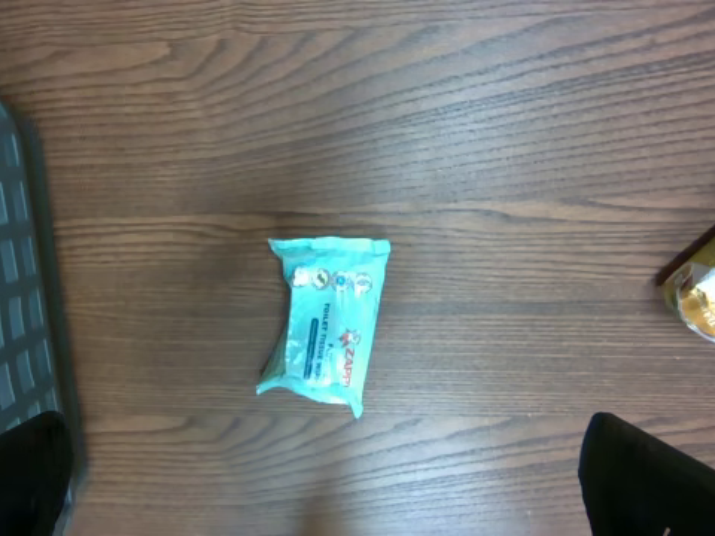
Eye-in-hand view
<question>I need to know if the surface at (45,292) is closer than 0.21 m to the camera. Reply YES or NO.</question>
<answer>NO</answer>
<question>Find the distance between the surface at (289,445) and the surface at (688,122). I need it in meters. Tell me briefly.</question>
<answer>The distance of the surface at (289,445) from the surface at (688,122) is about 0.367 m.</answer>
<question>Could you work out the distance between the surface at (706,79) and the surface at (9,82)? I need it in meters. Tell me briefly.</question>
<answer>distance from the surface at (706,79) to the surface at (9,82) is roughly 0.483 m</answer>
